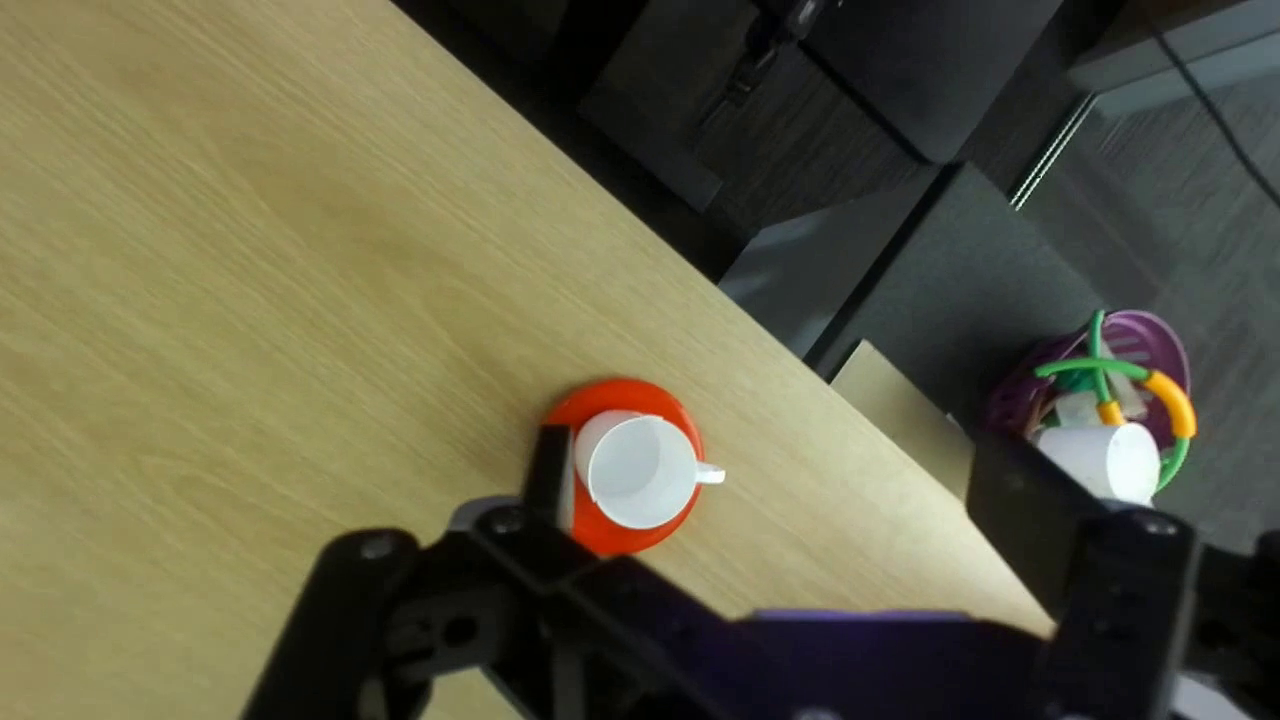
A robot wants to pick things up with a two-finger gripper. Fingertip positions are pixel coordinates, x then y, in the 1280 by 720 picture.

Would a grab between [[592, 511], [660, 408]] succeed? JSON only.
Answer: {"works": true}

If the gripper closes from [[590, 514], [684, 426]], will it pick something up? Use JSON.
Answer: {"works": true}

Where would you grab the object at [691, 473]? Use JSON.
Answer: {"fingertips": [[599, 521], [680, 419]]}

